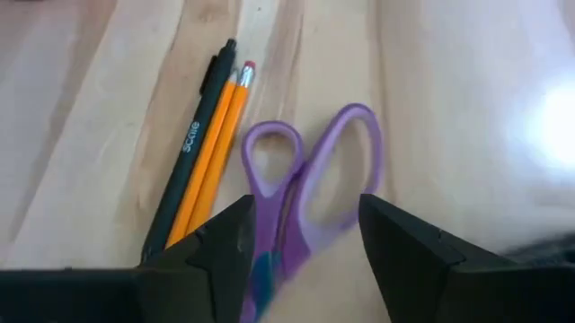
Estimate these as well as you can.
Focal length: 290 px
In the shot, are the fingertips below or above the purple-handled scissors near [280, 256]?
above
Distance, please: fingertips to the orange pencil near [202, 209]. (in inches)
2.4 in
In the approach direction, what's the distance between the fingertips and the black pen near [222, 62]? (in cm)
8.5 cm
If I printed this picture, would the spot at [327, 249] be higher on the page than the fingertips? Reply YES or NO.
NO
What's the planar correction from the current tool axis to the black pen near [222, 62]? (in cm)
left: 4.9 cm, up: 5.0 cm
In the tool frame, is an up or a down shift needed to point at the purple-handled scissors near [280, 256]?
down
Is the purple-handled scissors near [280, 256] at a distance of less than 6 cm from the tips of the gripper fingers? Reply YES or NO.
YES
